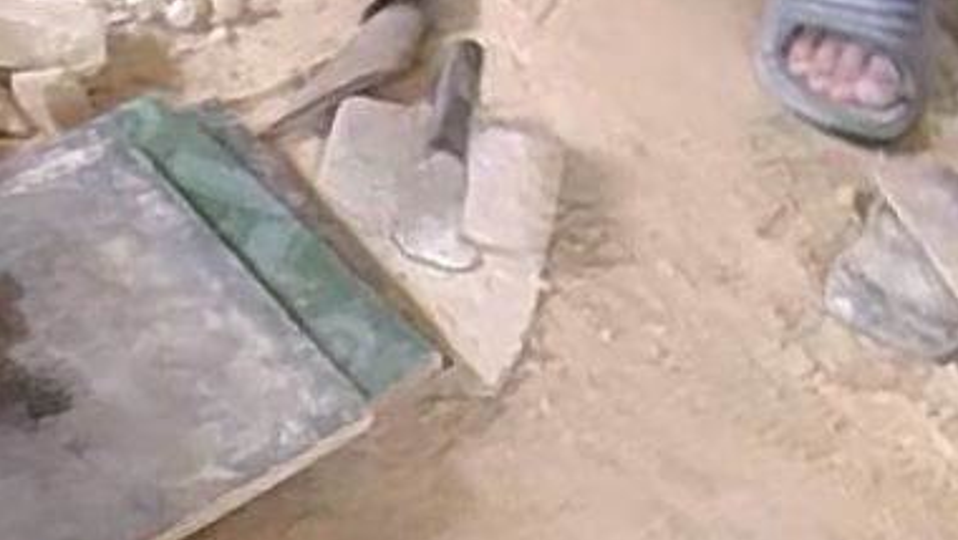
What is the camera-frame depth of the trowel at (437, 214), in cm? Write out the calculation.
Edges: (335, 112), (526, 346)
Actual span across the line of sight ≈ 17.6 cm
Span in pixels = √((526 - 335)² + (346 - 112)²) = 302 px
Focal length ≈ 1560 px
Depth = focal length × actual span / span in pixels = 1560 × 17.6 / 302 = 90.9 cm
